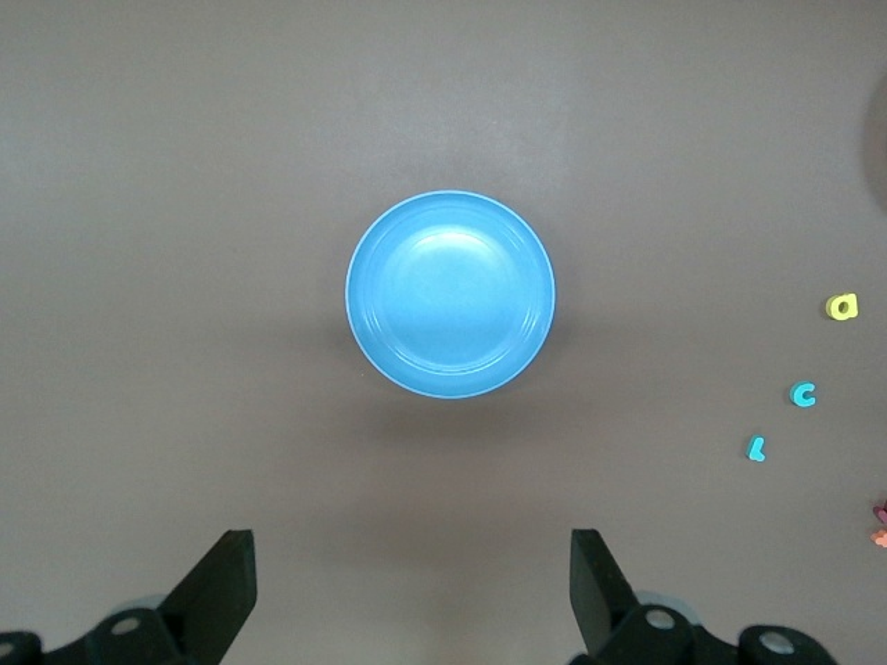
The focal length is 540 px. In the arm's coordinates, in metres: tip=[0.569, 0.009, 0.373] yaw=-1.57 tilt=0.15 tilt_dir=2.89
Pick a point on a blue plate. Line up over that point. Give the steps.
Blue plate: at (449, 294)
Going straight down, the gripper lands at: (451, 312)
Gap right in the image ≈ -0.001 m
Gap up in the image ≈ 0.017 m
Image right, in the arm's axes = (cos(yaw), sin(yaw)) = (cos(-1.57), sin(-1.57)) = (0.001, -1.000)
Image up, in the arm's axes = (-sin(yaw), cos(yaw)) = (1.000, 0.001)
Move = gap right * image right + gap up * image up = -0.001 * (0.001, -1.000) + 0.017 * (1.000, 0.001) = (0.017, 0.001) m
Goal = tip + move = (0.569, 0.009) + (0.017, 0.001) = (0.586, 0.010) m
Length of the move = sqrt(0.017^2 + 0.001^2) = 0.017 m
Already lined up (within 0.02 m)? 0.017 < 0.02, so yes
